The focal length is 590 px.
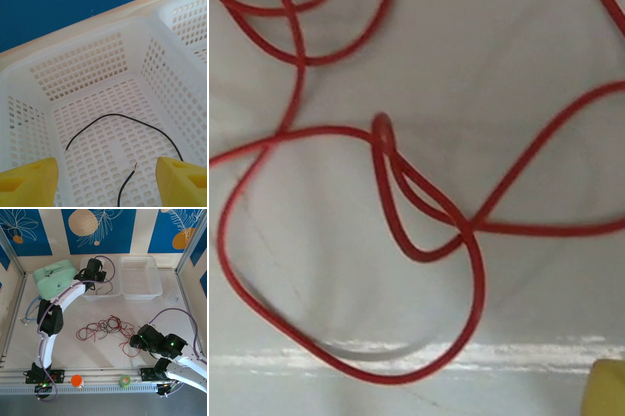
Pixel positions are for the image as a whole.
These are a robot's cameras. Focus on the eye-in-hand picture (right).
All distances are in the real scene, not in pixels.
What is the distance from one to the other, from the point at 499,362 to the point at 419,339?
27 millimetres

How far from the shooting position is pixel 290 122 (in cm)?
20.6

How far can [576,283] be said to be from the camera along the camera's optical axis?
19.8cm

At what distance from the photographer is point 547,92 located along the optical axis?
0.19m

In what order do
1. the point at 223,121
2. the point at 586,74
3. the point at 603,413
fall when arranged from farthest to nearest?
1. the point at 223,121
2. the point at 586,74
3. the point at 603,413

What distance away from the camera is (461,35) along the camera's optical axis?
194mm

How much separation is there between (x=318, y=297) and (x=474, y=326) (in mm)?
55

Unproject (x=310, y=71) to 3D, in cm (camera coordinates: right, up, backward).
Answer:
(-3.7, 4.8, -20.3)

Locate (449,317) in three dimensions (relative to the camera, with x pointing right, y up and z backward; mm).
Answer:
(10, -37, -206)

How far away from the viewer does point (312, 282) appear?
0.21 metres

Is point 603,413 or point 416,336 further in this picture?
point 416,336

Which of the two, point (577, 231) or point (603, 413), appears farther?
point (577, 231)

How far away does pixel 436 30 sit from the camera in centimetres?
19.5

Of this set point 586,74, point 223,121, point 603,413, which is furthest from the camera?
point 223,121

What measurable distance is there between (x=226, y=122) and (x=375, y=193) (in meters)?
0.06

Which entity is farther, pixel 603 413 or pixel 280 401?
pixel 280 401

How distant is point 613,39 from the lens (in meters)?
0.19

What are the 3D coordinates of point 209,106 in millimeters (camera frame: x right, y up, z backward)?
(-77, 38, -210)

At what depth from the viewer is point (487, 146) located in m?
0.20

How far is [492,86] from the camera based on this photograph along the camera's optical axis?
0.19 metres

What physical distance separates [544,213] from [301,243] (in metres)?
0.08

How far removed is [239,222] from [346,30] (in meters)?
0.08

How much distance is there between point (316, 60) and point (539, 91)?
74 mm
